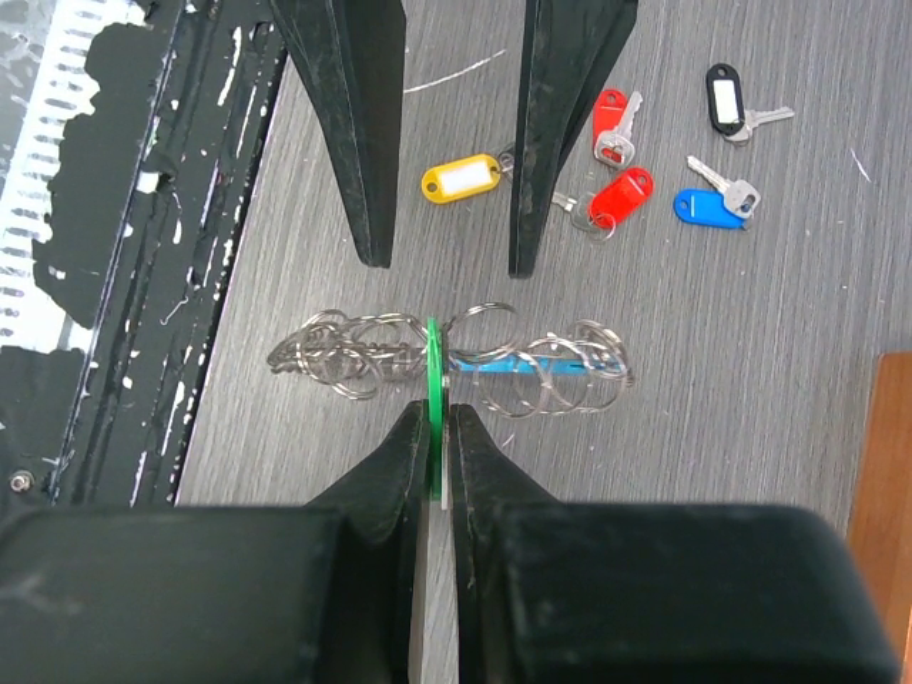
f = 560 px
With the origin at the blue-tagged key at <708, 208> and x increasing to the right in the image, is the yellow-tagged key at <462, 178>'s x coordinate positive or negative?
negative

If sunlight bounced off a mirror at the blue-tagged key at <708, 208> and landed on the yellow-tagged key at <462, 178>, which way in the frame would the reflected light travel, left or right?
left

